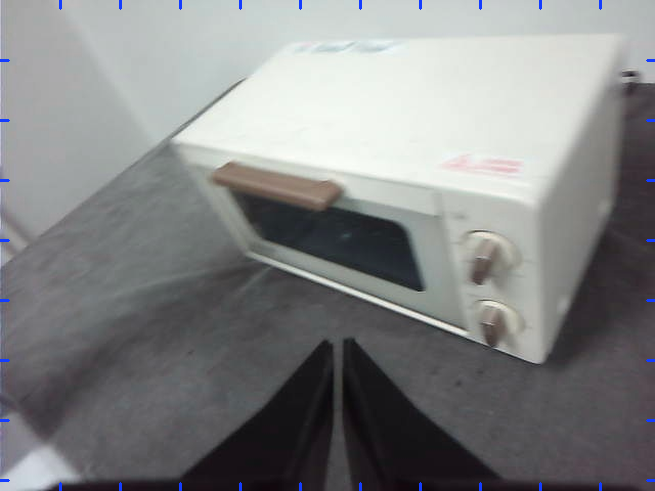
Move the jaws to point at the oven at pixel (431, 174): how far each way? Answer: 2.5 inches to the right, 0.2 inches up.
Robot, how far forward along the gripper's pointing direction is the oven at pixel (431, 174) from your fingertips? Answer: Approximately 7.8 inches.
